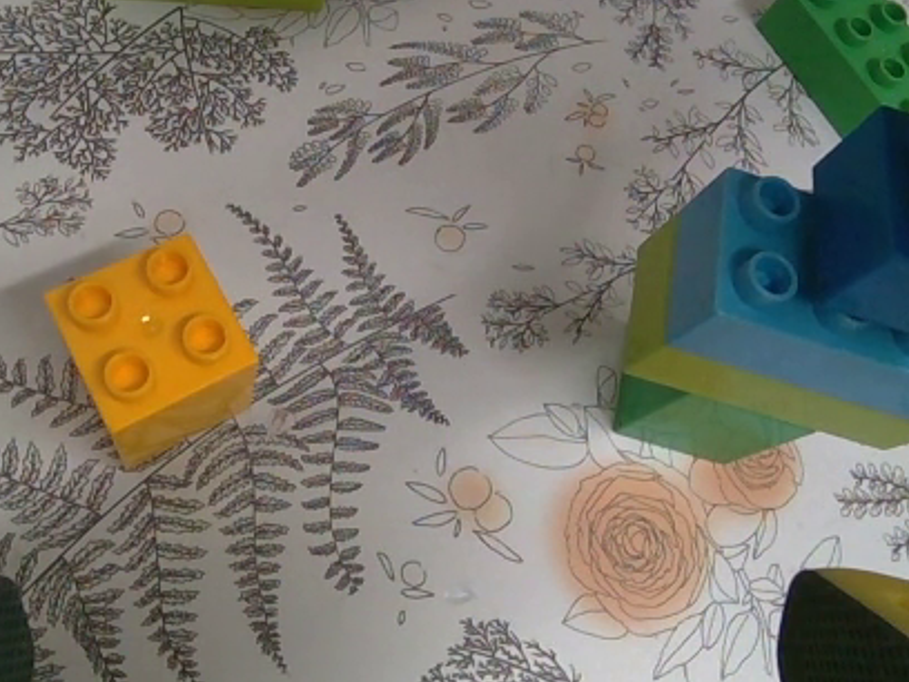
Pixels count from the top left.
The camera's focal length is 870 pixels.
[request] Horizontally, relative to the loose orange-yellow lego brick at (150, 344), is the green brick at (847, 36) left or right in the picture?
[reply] right
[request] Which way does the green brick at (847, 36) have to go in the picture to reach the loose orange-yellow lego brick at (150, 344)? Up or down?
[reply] down
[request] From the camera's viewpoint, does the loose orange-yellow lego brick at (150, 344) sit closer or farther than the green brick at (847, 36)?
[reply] closer
